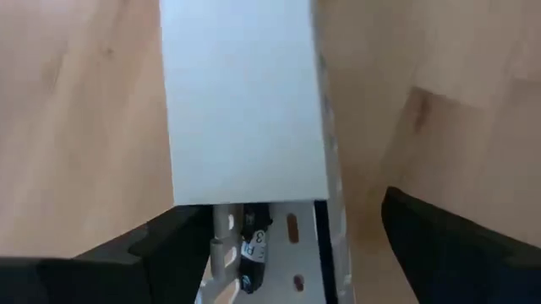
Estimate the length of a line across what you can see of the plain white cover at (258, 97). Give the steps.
True size ≈ 4.8 cm
Opposite edges: (167, 105), (318, 93)
Size in the image = √((318 - 167)² + (105 - 93)²) = 151 px
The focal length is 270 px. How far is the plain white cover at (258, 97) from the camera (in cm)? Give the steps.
Depth = focal length × true size / size in the image = 270 × 4.8 / 151 = 8.6 cm
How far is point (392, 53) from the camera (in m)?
0.130
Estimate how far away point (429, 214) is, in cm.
8.0
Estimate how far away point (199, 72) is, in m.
0.088
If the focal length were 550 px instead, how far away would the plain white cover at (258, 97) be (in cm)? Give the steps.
Depth = focal length × true size / size in the image = 550 × 4.8 / 151 = 17.5 cm
